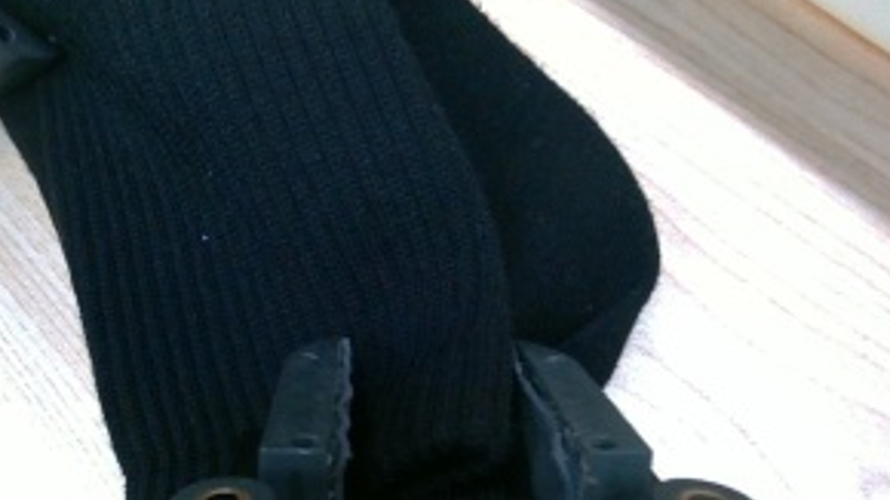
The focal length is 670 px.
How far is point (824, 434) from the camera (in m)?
0.109
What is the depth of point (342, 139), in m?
0.099
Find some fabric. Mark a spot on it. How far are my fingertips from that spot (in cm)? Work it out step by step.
Where the fingertips would meet: at (422, 391), depth ~ 11.2 cm
Fabric: at (320, 176), depth ~ 10.0 cm
Ahead = object depth - fingertip depth = 10.0 - 11.2 = -1.2 cm
Right of the fingertips ~ -1.6 cm
Down from the fingertips ~ -3.3 cm
Total distance = sqrt(ahead**2 + right**2 + down**2) = sqrt((-1.2)**2 + (-1.6)**2 + (-3.3)**2) = 3.9 cm
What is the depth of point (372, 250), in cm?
9.7
